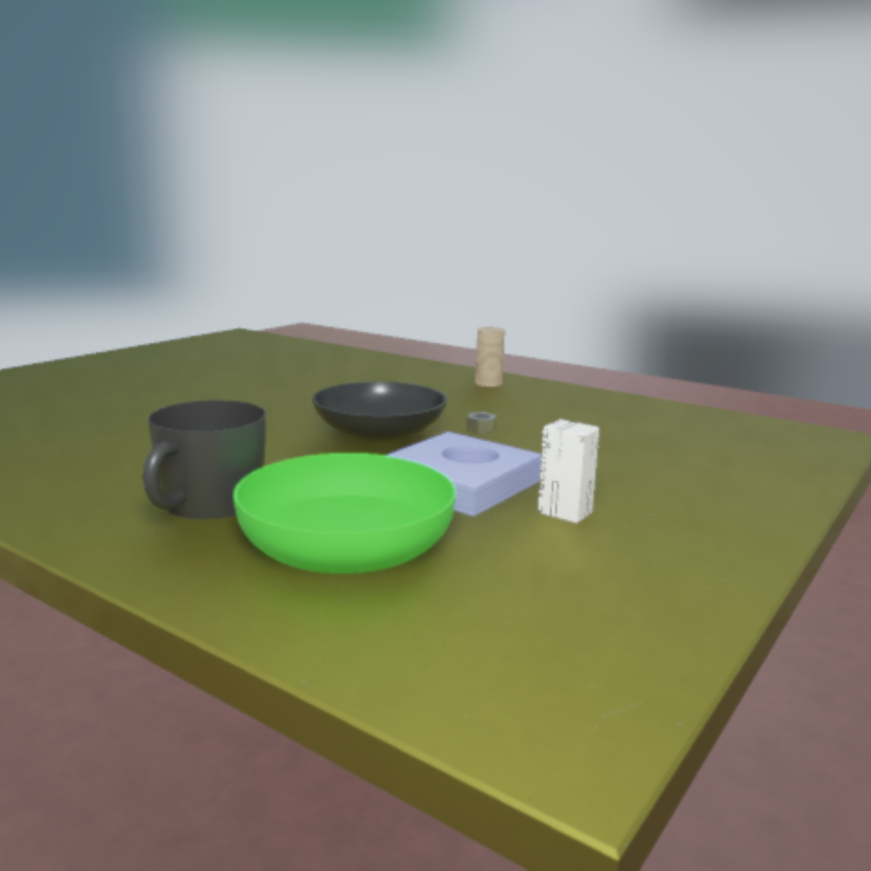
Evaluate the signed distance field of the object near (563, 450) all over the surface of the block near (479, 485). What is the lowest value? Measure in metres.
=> about 0.03 metres
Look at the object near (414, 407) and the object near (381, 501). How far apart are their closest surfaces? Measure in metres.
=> about 0.10 metres
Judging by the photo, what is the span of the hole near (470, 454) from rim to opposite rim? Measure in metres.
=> about 0.05 metres
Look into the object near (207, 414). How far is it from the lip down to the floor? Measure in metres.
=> about 0.06 metres
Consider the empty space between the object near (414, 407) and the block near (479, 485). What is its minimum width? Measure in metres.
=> about 0.03 metres
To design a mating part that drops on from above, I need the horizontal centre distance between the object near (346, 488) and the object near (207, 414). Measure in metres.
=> about 0.12 metres
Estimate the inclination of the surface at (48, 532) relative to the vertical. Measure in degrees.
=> about 90 deg
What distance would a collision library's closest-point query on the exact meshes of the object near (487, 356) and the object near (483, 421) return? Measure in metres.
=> about 0.16 metres
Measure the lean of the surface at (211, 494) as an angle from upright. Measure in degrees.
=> about 7 deg
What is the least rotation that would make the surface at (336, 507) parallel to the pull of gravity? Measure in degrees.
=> about 90 deg
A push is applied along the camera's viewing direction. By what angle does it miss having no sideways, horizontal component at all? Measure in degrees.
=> about 73 deg
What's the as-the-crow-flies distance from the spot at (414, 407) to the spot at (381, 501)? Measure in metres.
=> about 0.23 metres
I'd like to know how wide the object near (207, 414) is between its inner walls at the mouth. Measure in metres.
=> about 0.08 metres
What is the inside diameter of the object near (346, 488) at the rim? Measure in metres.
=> about 0.14 metres
